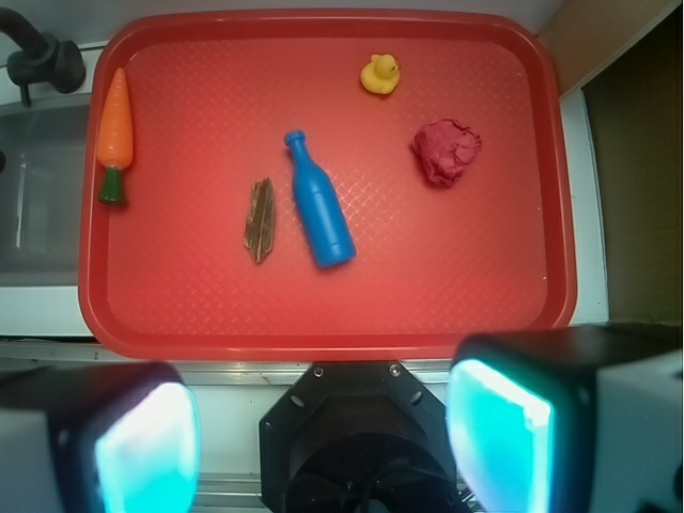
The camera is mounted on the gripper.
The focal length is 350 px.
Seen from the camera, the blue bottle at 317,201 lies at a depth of 28.5 cm.
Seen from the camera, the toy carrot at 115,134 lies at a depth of 29.2 cm.
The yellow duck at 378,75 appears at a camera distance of 30.5 cm.
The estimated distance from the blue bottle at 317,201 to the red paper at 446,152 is 11.6 cm.
